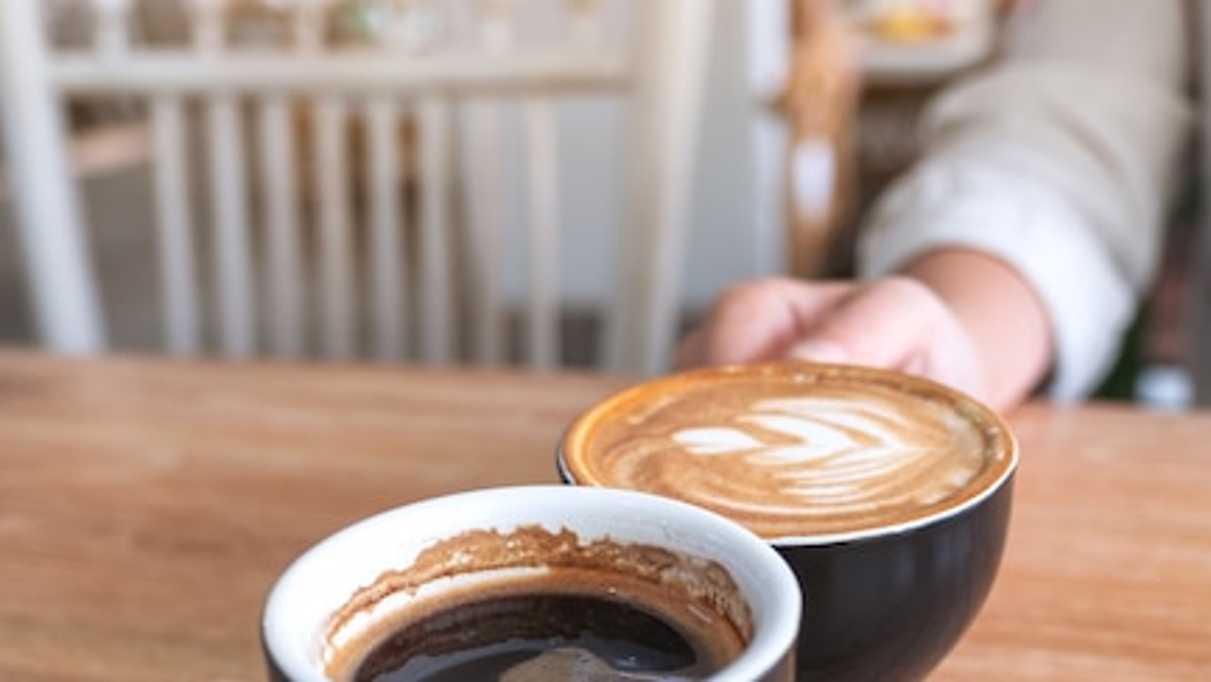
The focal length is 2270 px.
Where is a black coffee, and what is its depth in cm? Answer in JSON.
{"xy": [516, 647], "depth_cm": 38.2}
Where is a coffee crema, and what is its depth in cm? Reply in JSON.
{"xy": [795, 448], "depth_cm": 45.4}
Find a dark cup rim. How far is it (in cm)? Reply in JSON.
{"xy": [527, 507], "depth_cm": 39.5}
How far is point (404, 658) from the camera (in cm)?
37.5
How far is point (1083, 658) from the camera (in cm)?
50.8
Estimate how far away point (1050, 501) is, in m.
0.60
